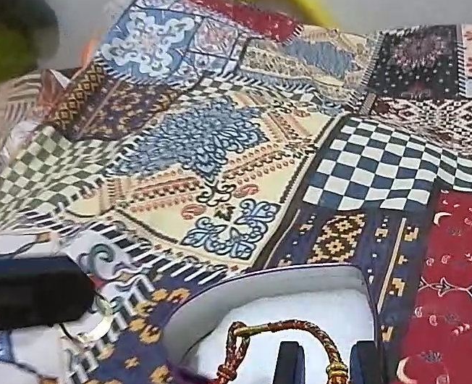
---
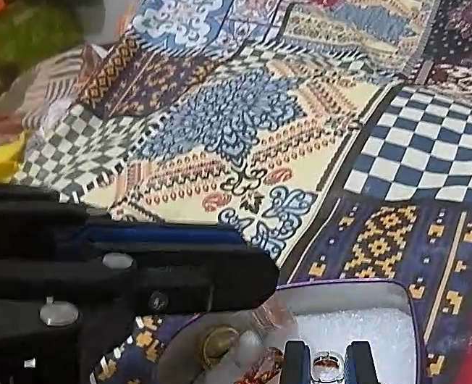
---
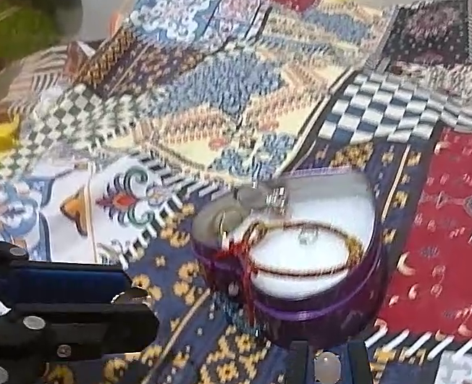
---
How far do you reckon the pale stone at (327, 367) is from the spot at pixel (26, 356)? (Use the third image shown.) Approximately 0.087 meters
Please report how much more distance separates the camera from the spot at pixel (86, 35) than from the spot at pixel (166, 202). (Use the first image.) Approximately 1.321 meters
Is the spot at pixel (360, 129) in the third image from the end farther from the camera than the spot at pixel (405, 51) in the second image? No
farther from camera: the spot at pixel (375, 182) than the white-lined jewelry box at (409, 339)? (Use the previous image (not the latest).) Yes
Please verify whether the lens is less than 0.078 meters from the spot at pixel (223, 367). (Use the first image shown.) No
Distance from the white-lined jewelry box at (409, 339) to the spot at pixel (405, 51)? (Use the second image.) Approximately 0.458 meters
